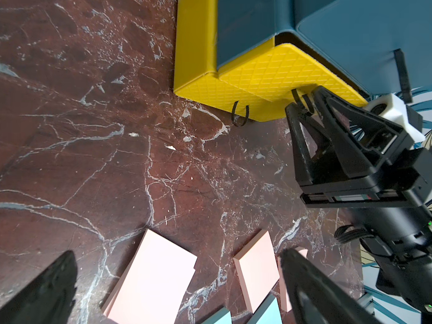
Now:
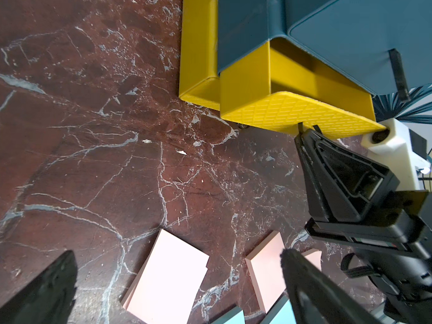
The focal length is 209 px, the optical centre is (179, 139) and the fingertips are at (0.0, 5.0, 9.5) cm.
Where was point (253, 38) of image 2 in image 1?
[258, 32]
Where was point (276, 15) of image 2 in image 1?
[283, 8]
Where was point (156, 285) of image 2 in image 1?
[141, 289]
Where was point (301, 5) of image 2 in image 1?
out of view
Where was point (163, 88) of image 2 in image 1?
[152, 78]
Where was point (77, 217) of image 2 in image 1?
[53, 217]
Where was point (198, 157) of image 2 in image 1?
[188, 153]
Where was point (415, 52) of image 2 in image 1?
[418, 52]
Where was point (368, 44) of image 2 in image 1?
[373, 42]
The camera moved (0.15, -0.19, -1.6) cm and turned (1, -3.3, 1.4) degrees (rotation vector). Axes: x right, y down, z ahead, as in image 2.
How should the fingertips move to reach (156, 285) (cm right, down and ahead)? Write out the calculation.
In image 1: (141, 289)
Lens distortion: small
Corrected for the turn = (141, 289) rotated by (-1, 3.3, -1.4) degrees = (157, 294)
Disparity in y = 294 − 285 = 9 px, too small to triangulate
Depth by eye ≈ 22.4 cm
Right of the camera ≈ -2.4 cm
Down from the camera ≈ 14.6 cm
From the fingertips = (right, down, depth) − fingertips = (-2.4, 14.6, 22.4) − (0.0, 5.0, 9.5) = (-2.4, 9.6, 12.9) cm
Between the fingers? no
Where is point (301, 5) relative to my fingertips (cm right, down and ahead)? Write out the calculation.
In image 1: out of view, so can't triangulate
Depth by eye ≈ 14.6 cm
Right of the camera ≈ 8.5 cm
Down from the camera ≈ -8.8 cm
From the fingertips = (right, down, depth) − fingertips = (8.5, -8.8, 14.6) − (0.0, 5.0, 9.5) = (8.5, -13.8, 5.1) cm
Between the fingers? no
